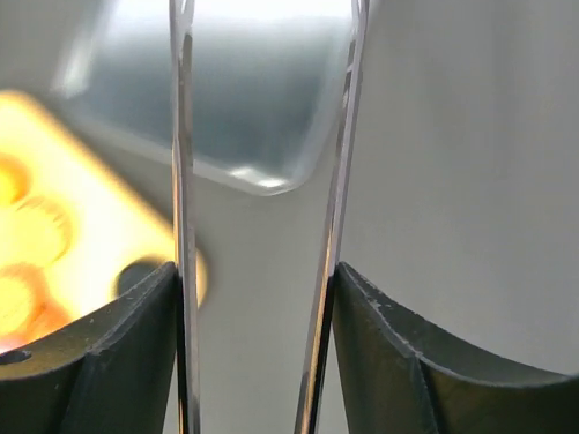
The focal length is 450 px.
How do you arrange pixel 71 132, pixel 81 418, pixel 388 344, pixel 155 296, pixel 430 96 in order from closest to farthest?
pixel 81 418, pixel 388 344, pixel 155 296, pixel 430 96, pixel 71 132

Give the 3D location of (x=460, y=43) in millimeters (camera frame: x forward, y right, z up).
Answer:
(293, 110, 112)

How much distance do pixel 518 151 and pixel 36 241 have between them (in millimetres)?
343

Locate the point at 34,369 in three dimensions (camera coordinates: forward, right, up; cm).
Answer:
(6.3, -3.7, -2.2)

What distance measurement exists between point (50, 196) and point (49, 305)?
8.1 cm

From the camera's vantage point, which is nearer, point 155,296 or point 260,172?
point 155,296

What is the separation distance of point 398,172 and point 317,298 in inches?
4.00

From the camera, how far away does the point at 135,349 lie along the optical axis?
9.0 cm

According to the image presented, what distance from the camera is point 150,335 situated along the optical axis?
0.331ft

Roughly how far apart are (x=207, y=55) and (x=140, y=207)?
0.118m

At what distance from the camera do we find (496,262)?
30.2 cm

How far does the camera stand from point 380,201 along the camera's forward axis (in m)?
0.306

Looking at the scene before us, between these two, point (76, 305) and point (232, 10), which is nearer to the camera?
point (232, 10)

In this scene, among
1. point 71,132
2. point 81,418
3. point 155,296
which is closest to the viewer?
point 81,418

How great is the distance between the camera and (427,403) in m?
0.065

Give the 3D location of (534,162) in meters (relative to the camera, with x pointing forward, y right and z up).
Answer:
(0.294, 0.156, 0.035)

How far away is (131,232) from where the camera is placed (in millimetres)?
325

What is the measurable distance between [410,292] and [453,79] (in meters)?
0.143

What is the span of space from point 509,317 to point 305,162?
0.554 ft

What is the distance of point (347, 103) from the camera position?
11.92 inches

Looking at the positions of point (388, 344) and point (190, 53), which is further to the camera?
point (190, 53)

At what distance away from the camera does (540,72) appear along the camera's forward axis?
29.0 cm

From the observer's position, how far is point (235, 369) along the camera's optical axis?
1.072 ft
